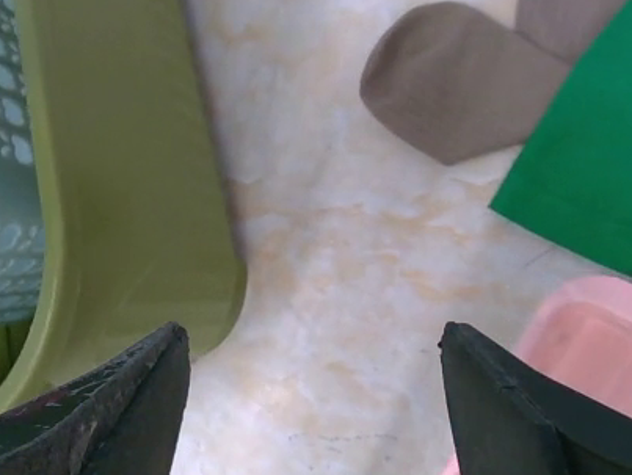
**What depth does the camera see the spot at [190, 88] at?**
35.7 cm

**the depth at the spot at [316, 121]?**
37.8 cm

**I want to know how far the spot at [606, 221] is from the camera.**
28.9 cm

**Checking: how far is the spot at [32, 39] from my camera right now?**
24.7 cm

